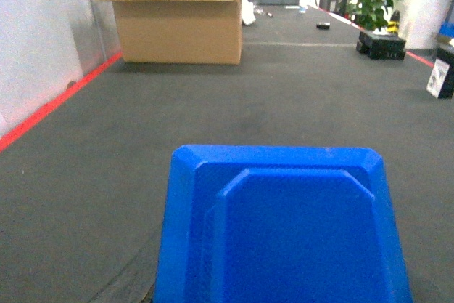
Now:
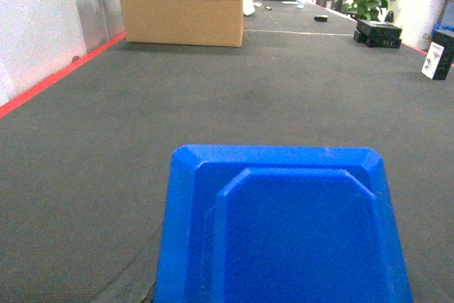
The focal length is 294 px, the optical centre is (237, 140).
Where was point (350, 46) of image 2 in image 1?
[352, 58]
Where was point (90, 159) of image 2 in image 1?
[76, 210]
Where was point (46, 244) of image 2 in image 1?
out of view
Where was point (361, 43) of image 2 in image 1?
[364, 55]
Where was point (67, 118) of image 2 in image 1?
[58, 159]
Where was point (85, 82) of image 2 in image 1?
[79, 113]
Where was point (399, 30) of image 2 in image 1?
[403, 41]
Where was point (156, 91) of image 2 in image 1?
[150, 122]
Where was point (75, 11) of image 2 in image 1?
[69, 36]
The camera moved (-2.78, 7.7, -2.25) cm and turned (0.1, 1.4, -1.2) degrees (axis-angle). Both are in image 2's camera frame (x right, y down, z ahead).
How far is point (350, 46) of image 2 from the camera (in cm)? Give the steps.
In image 1: (352, 58)
Lens distortion: small
Corrected for the turn = (352, 58) rotated by (-0.1, -1.4, 1.2) degrees = (345, 62)
Shift in y = 62 - 46 = 16 px
Pixels from centre = 62 - 140 = -78 px
Depth = (focal length * move down - pixels from centre * move ahead) / shift = (294 * 7.7 - (-78) * (-2.25)) / 16 = (2263.8 - 175.5) / 16 = 2088.3 / 16 = 130.5 cm
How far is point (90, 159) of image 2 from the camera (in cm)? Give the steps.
In image 1: (76, 210)
Lens distortion: small
Corrected for the turn = (76, 210) rotated by (-0.1, -1.4, 1.2) degrees = (65, 208)
Shift in y = 208 - 159 = 49 px
Pixels from centre = 208 - 140 = 68 px
Depth = (focal length * move down - pixels from centre * move ahead) / shift = (294 * 7.7 - 68 * (-2.25)) / 49 = (2263.8 - (-153)) / 49 = 2416.8 / 49 = 49.3 cm
